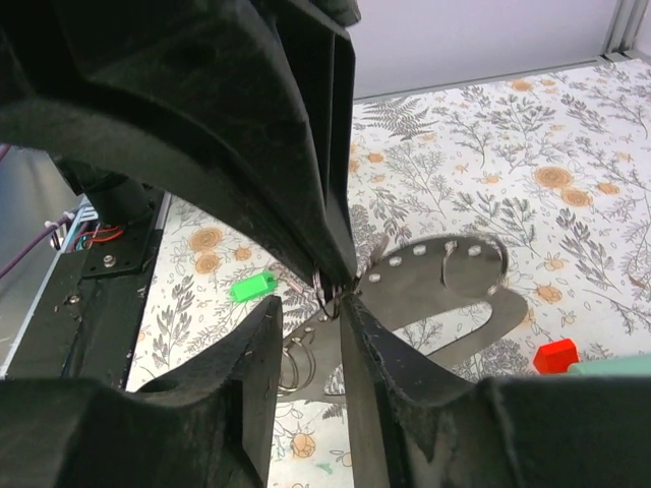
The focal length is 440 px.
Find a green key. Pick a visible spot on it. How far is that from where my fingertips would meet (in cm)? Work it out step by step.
Where the fingertips would meet: pixel (309, 303), depth ≈ 14.9 cm
Green key: pixel (254, 286), depth ≈ 44.2 cm
Forward = object depth - fingertip depth = 44.2 - 14.9 = 29.3 cm
Right of the fingertips ≈ -5.7 cm
Down from the fingertips ≈ 1.9 cm
Straight-line distance = √(forward² + right² + down²) = √(29.3² + (-5.7)² + 1.9²) = 29.9 cm
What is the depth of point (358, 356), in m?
0.092
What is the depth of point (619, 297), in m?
0.379
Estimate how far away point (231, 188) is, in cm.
10.7
